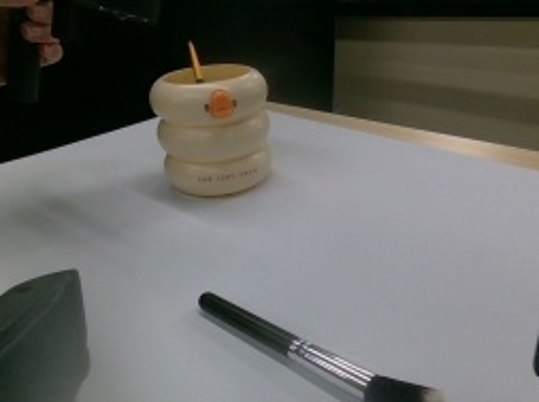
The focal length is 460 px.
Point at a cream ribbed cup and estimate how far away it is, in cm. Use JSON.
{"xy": [214, 124], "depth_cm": 37.7}
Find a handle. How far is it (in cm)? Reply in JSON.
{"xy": [269, 335], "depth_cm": 24.3}
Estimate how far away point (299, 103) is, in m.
1.403
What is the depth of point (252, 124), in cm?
39.4
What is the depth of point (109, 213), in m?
0.407
